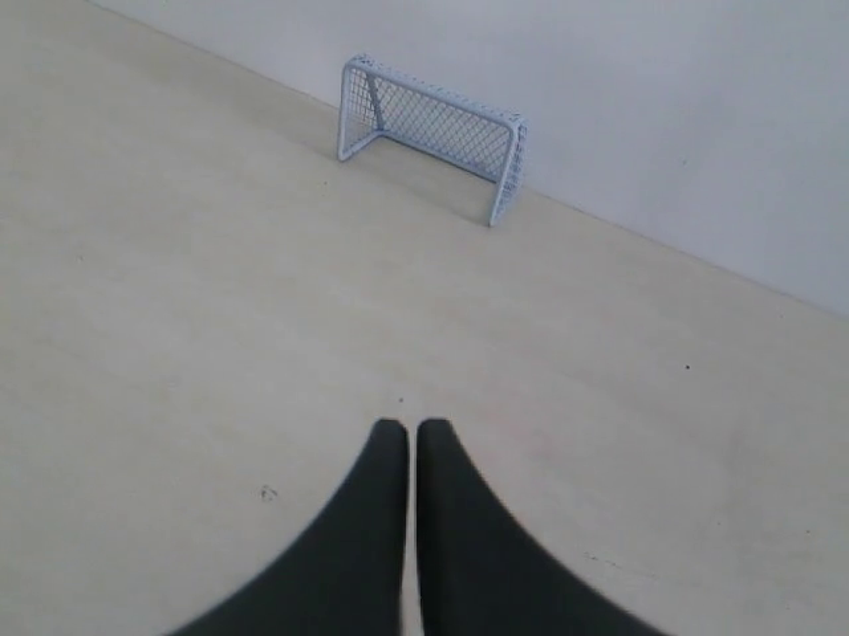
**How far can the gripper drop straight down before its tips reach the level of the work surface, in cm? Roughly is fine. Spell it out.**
Thirty-one centimetres

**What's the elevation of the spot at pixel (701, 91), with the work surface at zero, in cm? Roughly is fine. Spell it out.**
Eighteen centimetres

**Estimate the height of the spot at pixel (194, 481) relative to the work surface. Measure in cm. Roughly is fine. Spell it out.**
Zero centimetres

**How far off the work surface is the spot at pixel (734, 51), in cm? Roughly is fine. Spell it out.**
Twenty-two centimetres

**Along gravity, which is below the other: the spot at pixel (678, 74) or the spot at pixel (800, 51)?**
The spot at pixel (678, 74)

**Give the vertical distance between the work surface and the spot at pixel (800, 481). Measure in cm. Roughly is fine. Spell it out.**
Zero centimetres

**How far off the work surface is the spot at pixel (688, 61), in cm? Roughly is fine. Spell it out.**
Twenty centimetres

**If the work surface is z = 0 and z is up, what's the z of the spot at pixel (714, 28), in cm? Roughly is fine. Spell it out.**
Twenty-three centimetres

